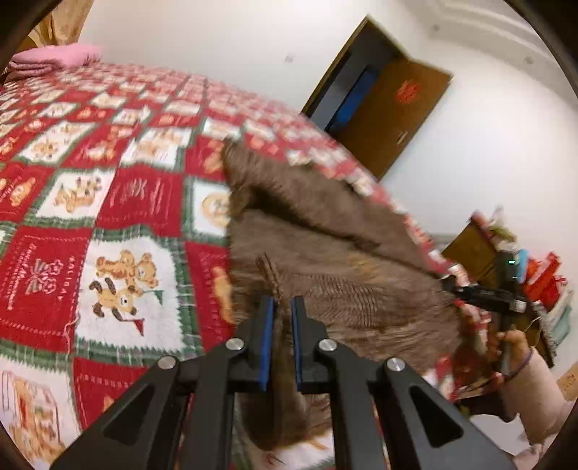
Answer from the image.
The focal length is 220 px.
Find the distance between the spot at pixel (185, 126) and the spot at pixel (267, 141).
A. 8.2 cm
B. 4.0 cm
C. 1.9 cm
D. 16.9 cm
D
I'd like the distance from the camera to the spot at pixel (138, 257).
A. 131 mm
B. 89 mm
A
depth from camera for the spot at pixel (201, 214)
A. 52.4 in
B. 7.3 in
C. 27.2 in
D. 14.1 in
B
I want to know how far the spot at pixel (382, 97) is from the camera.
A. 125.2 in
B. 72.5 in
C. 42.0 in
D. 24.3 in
B
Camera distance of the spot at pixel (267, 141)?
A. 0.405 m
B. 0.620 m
A
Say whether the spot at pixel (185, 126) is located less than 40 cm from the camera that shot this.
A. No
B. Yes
B
